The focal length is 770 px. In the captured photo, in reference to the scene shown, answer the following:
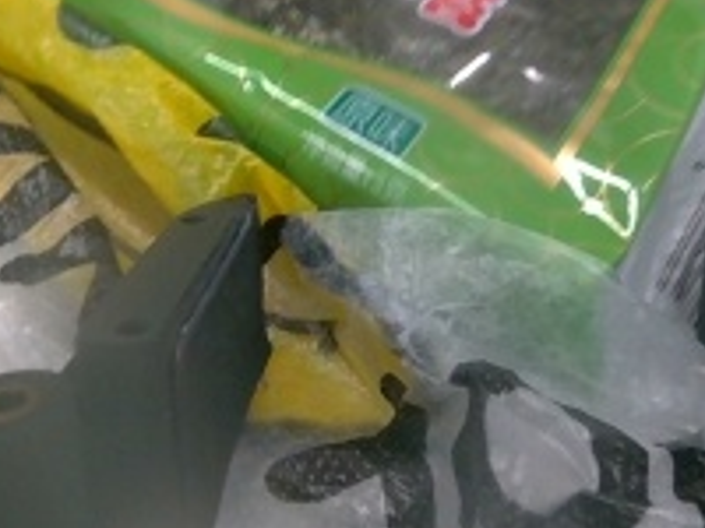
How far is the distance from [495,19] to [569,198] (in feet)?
0.121

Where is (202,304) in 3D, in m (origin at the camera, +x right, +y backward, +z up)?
(-0.014, -0.073, -0.004)

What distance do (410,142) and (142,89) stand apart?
3.5 centimetres

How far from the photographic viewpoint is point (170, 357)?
68 millimetres

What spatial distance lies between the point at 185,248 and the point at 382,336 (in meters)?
0.024

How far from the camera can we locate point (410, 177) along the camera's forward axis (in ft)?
0.282

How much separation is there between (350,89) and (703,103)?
4.9cm

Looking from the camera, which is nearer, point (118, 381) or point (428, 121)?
point (118, 381)

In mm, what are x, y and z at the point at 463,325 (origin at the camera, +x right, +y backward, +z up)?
(13, -86, -7)

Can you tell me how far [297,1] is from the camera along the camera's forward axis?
116mm

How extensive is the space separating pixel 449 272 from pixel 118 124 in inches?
1.80

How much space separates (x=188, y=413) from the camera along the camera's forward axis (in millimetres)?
71

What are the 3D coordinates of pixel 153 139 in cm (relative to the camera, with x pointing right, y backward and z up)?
(-2.4, -9.6, 1.6)

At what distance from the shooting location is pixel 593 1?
0.354ft

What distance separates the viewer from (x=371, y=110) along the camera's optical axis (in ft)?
0.348

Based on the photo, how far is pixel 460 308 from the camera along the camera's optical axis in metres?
0.087

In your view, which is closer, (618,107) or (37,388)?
(37,388)

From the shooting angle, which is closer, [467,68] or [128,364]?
[128,364]

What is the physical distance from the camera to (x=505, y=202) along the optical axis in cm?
8.5

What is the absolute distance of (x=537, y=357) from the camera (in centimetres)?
8.6

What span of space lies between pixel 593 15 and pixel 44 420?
0.088 meters
